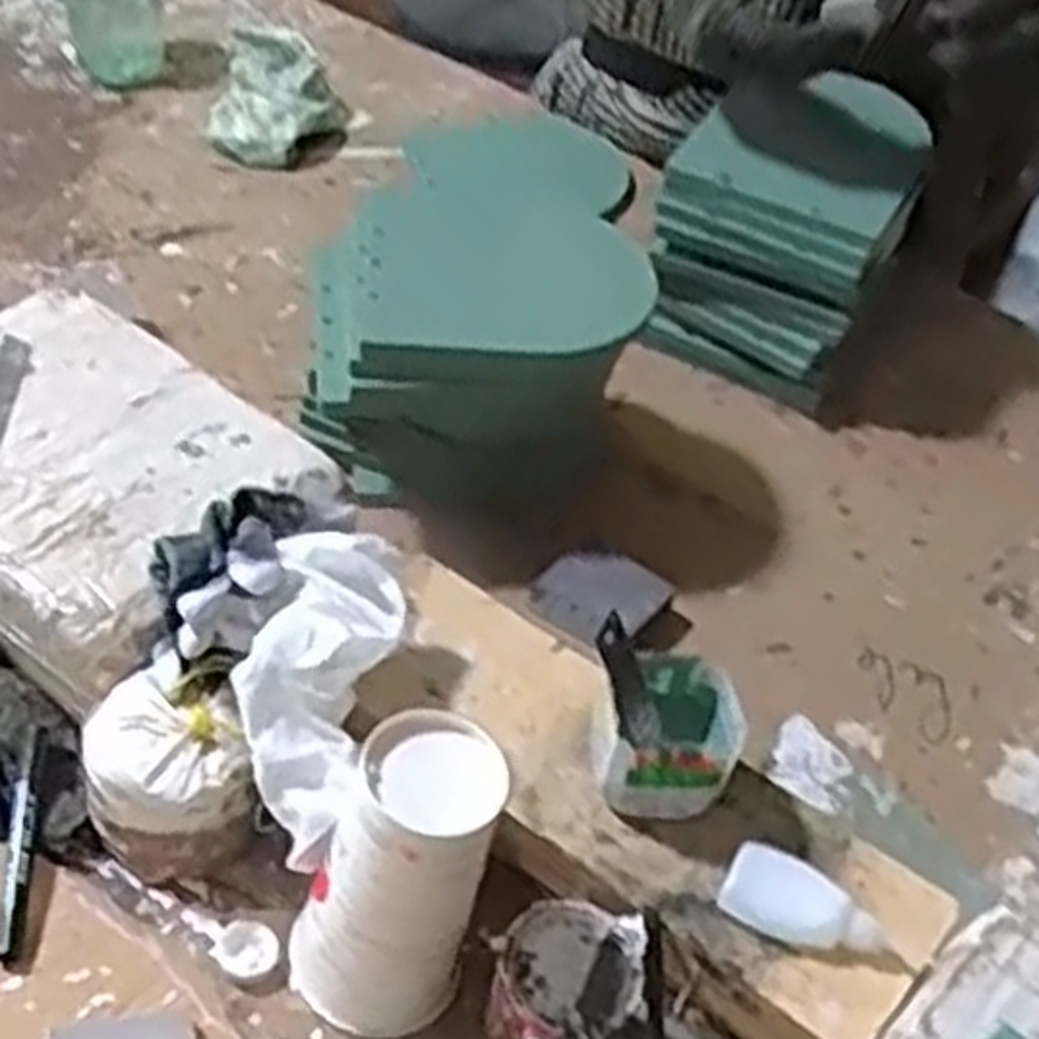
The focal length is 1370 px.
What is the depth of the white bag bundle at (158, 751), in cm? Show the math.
Opposite edges: (168, 651), (168, 878)
True size ≈ 11.4 cm
Size in pixels = 878 - 651 = 227 px
Depth = focal length · true size / size in pixels = 1370 · 11.4 / 227 = 68.8 cm
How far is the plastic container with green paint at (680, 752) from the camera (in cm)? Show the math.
Opposite edges: (671, 652), (671, 822)
True size ≈ 8.3 cm
Size in pixels = 822 - 652 = 170 px
Depth = focal length · true size / size in pixels = 1370 · 8.3 / 170 = 66.9 cm
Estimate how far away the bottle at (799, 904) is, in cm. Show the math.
Opposite edges: (727, 871), (880, 947)
True size ≈ 7.9 cm
Size in pixels = √((880 - 727)² + (947 - 871)²) = 171 px
Depth = focal length · true size / size in pixels = 1370 · 7.9 / 171 = 63.3 cm
